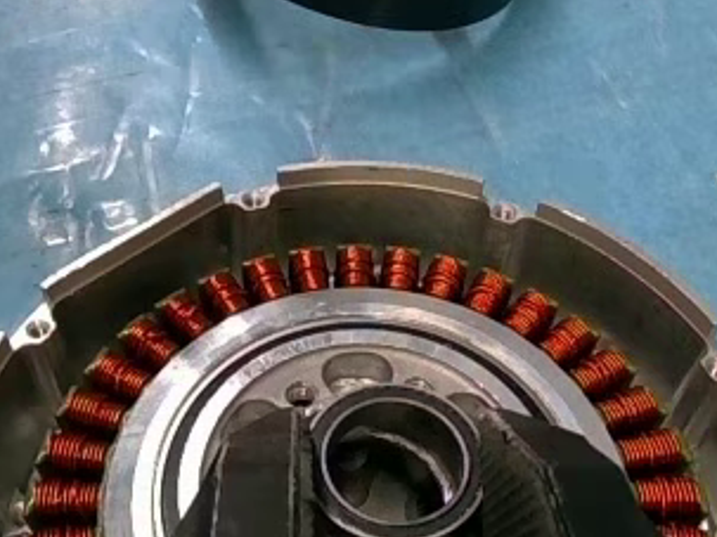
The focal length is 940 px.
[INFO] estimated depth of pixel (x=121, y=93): 19.6 centimeters.
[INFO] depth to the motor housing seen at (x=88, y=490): 10.6 centimeters.
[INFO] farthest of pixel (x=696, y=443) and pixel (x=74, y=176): Pixel (x=74, y=176).
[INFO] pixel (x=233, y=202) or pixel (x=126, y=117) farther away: Pixel (x=126, y=117).
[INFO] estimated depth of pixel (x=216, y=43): 20.7 centimeters.
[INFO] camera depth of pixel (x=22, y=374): 11.0 centimeters.
